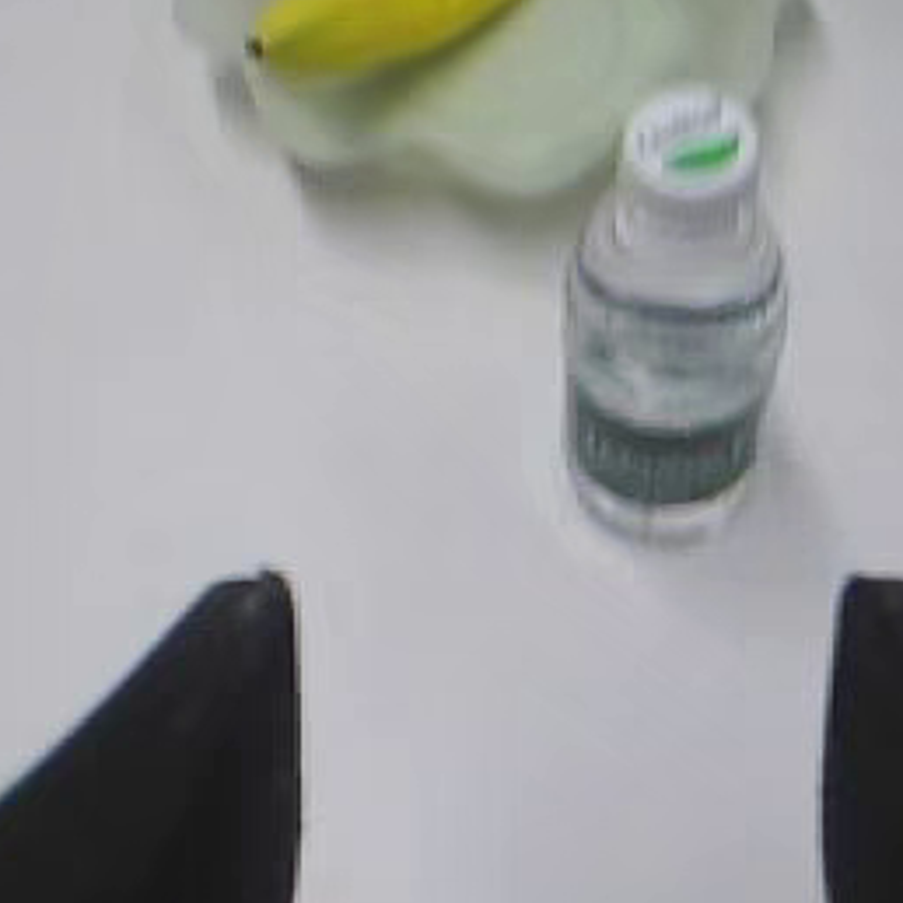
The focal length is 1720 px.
**Question:** If you extend the line from the banana through the bottle at (673, 274) beyond the bottle at (673, 274), does it keep heading right or left horizontally?
**Answer:** Right.

**Question:** Suppose each object is pasted where the other one was. Is the bottle at (673, 274) now to the right or left of the banana?
**Answer:** Left.

